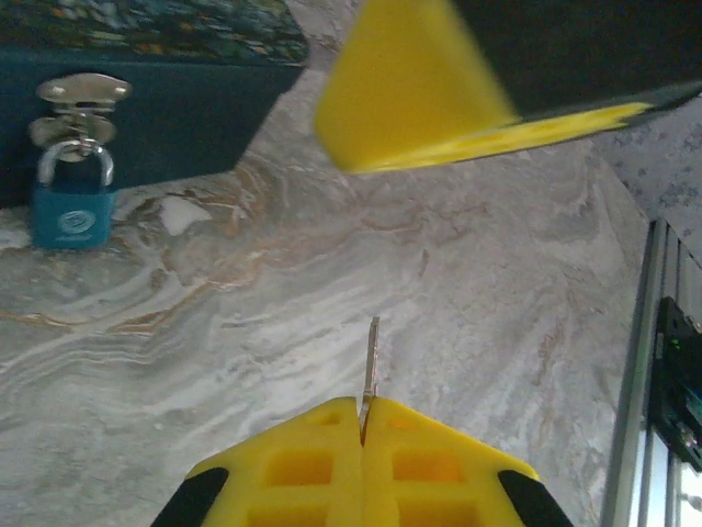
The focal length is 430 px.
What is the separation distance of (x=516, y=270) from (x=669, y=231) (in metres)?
0.463

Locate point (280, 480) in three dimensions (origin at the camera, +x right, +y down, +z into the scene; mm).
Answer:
(-13, 37, 72)

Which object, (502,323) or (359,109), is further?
(502,323)

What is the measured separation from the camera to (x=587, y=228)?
0.457 m

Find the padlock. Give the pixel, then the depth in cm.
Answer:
(71, 204), 14.3 cm

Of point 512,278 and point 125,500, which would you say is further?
point 512,278

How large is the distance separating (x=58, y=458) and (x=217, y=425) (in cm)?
5.1

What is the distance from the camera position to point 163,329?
0.167 m

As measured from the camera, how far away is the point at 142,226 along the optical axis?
0.179m

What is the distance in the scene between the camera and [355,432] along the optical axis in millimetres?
75

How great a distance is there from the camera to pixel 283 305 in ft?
0.665

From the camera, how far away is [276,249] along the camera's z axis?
214 millimetres

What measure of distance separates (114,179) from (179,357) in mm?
75

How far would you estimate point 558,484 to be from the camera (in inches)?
10.33

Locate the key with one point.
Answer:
(373, 356)

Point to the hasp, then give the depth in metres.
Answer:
(79, 104), 0.123 metres

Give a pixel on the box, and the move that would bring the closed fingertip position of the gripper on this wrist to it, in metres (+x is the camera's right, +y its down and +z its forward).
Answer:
(176, 126), offset (-0.069, -0.086, 0.067)

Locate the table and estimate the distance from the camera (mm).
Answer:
(273,329), 195 mm

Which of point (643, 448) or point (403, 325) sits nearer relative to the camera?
point (403, 325)

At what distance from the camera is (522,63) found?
0.064m

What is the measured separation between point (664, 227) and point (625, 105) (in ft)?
2.299

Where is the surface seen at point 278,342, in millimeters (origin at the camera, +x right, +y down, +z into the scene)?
(-35, 35, 194)
